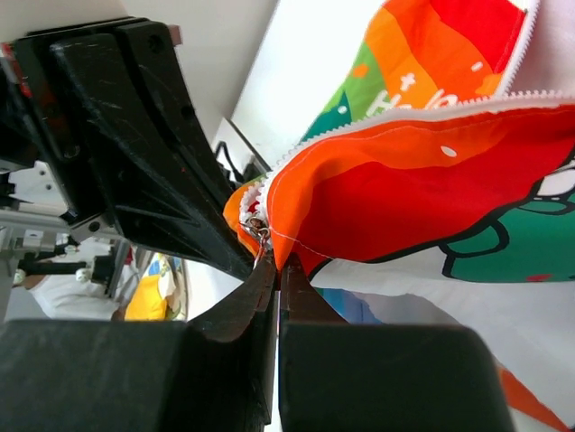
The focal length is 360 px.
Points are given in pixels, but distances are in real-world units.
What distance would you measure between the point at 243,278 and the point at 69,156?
0.10 meters

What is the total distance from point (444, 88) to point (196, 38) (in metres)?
0.55

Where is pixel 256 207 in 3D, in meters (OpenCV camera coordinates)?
(-0.013, -0.004, 0.150)

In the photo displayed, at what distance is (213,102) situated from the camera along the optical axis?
74.5 centimetres

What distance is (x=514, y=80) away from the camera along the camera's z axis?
26.5 centimetres

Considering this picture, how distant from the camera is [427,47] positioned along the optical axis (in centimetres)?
29.2

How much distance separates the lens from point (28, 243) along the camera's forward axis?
828 millimetres

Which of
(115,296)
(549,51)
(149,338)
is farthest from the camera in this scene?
(115,296)

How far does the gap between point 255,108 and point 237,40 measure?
0.15 metres

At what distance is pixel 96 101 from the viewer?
5.66 inches

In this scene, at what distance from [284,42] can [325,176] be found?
1.804 ft

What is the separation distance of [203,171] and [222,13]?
2.021ft

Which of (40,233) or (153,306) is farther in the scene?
(40,233)

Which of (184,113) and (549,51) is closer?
(184,113)

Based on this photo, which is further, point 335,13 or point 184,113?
point 335,13

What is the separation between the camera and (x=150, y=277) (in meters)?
0.76

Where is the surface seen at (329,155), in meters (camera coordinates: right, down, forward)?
(0.016, -0.023, 0.137)

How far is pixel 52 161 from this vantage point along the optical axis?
0.544ft

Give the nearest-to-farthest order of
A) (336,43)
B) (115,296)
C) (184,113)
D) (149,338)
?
(149,338), (184,113), (336,43), (115,296)

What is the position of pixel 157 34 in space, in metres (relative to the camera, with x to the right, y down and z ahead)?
(-0.059, -0.083, 0.162)

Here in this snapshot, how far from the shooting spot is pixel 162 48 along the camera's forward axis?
0.539 feet

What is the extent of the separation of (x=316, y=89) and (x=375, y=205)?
15.73 inches

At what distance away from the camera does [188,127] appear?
0.17 metres
